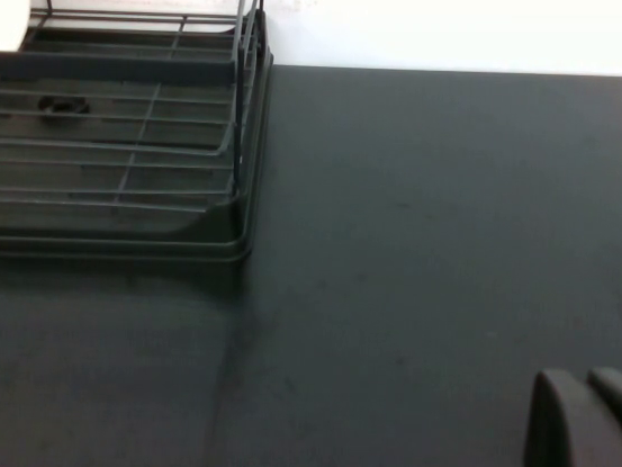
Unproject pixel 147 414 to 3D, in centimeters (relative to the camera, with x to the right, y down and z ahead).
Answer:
(-7.6, 8.4, 31.5)

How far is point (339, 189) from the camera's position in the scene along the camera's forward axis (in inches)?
18.24

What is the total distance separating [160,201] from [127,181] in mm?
29

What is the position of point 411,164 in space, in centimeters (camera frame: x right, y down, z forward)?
(7.3, -5.0, 49.5)

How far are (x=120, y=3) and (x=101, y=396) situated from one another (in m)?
0.41

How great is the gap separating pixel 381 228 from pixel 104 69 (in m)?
0.20

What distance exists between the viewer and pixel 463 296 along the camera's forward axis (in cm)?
39.7

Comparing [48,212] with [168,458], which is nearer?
[168,458]

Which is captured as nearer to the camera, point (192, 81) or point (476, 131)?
point (192, 81)

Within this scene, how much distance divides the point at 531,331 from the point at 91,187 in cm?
28.0

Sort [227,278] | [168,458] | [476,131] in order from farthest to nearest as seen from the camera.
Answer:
1. [476,131]
2. [227,278]
3. [168,458]

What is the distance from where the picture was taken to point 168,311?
0.36 metres

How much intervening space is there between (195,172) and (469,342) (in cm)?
20.8

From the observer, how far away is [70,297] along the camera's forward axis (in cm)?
36.2

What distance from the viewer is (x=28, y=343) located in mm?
337

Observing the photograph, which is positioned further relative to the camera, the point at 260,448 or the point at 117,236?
the point at 117,236

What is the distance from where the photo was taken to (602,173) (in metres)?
0.51

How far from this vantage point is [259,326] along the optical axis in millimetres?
362

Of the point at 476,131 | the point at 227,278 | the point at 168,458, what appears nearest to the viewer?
the point at 168,458

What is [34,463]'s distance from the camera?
0.29 metres

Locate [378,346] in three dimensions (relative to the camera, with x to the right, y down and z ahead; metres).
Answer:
(0.036, 0.060, 0.362)

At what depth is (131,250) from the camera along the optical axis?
0.40 metres

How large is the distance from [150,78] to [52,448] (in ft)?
0.58
